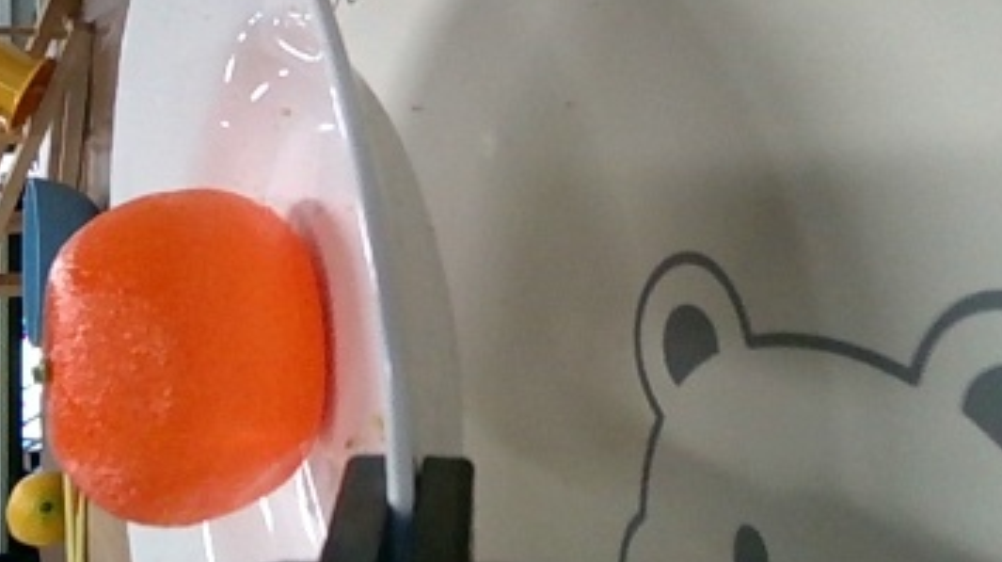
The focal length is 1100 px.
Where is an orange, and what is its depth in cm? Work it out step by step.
Location: (182, 314)
Edges: (175, 194), (197, 521)
Apparent span = √((197 - 175)² + (521 - 194)²) = 328 px
Real span ≈ 6.6 cm
Distance = focal length · real span / apparent span = 1100 · 6.6 / 328 = 22.1 cm
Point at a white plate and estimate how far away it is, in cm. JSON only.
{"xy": [238, 88], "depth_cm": 26.6}
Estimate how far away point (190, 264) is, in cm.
22.1
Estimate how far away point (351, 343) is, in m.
0.22
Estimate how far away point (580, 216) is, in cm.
23.4
